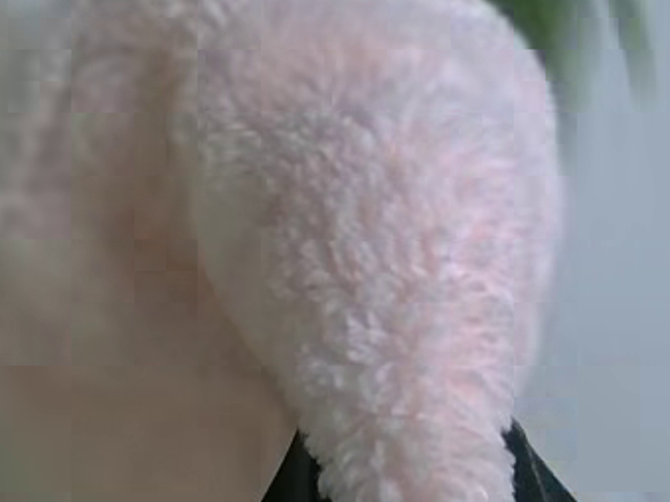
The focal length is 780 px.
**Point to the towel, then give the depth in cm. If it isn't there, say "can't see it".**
(362, 297), 6.9 centimetres

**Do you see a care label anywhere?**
Nope

